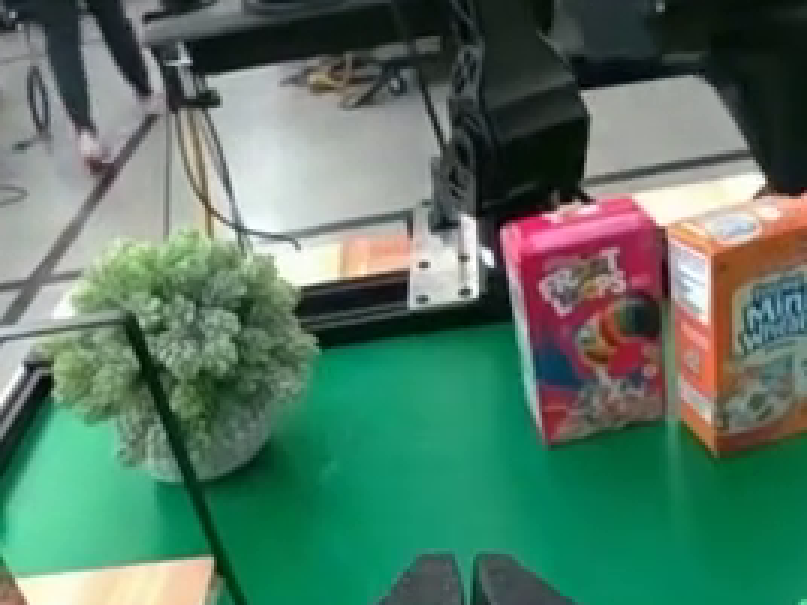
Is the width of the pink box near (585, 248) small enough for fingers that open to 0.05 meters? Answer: No.
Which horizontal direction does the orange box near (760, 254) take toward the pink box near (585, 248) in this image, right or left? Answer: Left.
